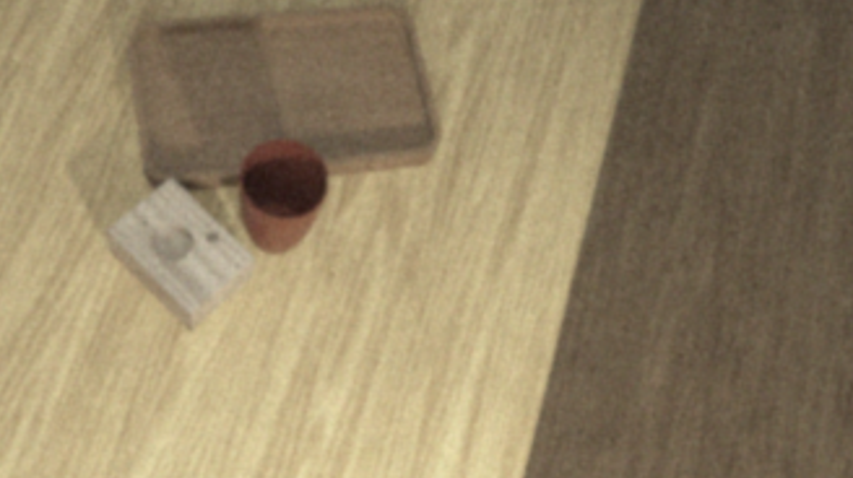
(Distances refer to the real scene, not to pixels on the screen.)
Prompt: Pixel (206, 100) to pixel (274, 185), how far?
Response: approximately 110 mm

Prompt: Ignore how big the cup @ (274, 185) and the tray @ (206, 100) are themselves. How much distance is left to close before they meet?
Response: approximately 15 mm

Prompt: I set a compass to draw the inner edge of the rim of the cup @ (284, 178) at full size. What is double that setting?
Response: approximately 67 mm

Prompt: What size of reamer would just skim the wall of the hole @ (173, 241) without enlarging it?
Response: approximately 32 mm

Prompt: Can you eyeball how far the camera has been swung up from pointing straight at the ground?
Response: approximately 26 degrees

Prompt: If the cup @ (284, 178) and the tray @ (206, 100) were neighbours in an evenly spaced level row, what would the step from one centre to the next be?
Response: approximately 126 mm

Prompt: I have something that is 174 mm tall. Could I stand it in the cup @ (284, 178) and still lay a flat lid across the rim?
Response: nope

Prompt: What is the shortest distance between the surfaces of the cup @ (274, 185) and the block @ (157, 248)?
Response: approximately 12 mm

